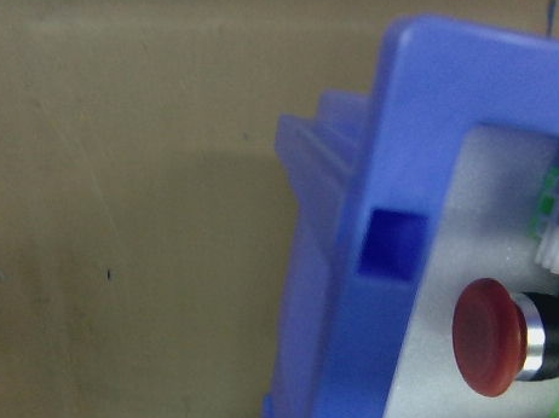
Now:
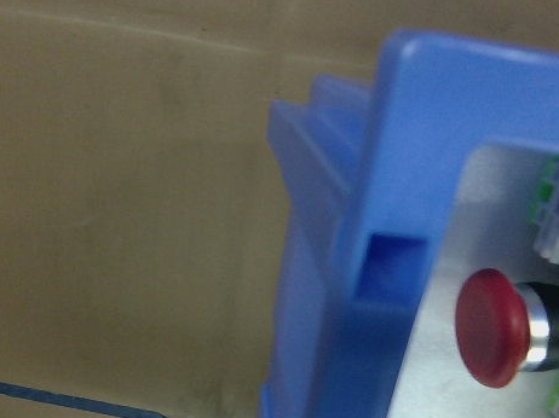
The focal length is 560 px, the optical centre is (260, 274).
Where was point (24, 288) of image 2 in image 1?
out of view
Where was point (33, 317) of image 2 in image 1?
out of view
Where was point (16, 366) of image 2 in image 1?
out of view
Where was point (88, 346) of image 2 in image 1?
out of view
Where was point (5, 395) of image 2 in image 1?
out of view
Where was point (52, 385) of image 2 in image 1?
out of view
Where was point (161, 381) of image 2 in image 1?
out of view
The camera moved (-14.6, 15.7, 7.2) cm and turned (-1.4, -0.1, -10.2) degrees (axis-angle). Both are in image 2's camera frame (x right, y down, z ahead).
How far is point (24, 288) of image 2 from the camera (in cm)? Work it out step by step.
Match in image 1: out of view, so can't triangulate
Depth by eye ≈ 33.3 cm
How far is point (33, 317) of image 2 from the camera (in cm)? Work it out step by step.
Match in image 1: out of view, so can't triangulate
Depth by eye ≈ 34.1 cm
